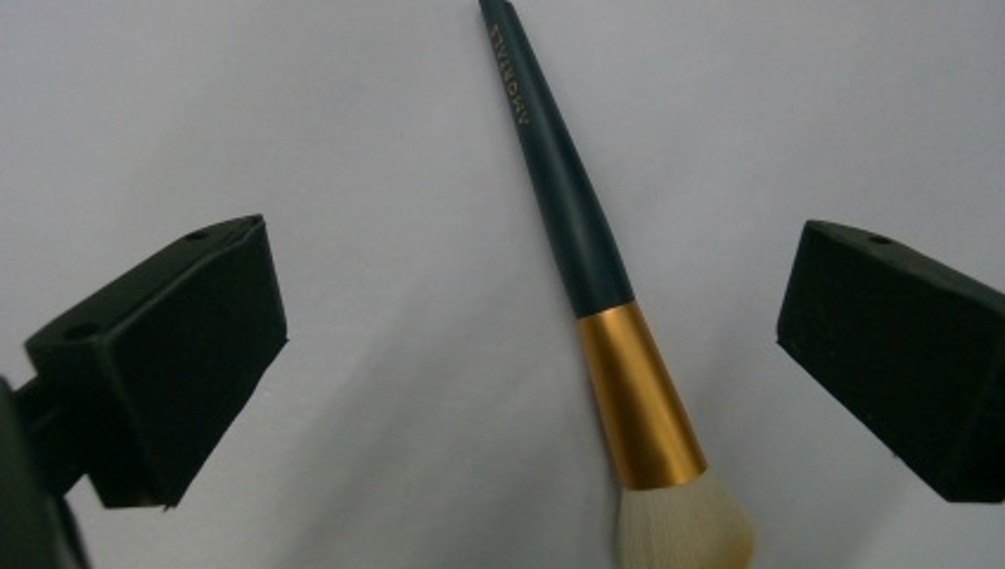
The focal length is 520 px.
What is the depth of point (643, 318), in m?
0.139
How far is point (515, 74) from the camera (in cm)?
15.1
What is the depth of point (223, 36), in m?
0.156
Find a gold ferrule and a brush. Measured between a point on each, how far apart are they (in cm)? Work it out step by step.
Gold ferrule: pixel (648, 427), depth: about 13.2 cm
Brush: pixel (686, 529), depth: about 13.0 cm
Offset in the image plane: about 2.7 cm
Depth offset = 13.2 - 13.0 = 0.2 cm
Total distance = sqrt(offset in the image plane^2 + depth offset^2) = sqrt(2.7^2 + 0.2^2) = 2.7 cm
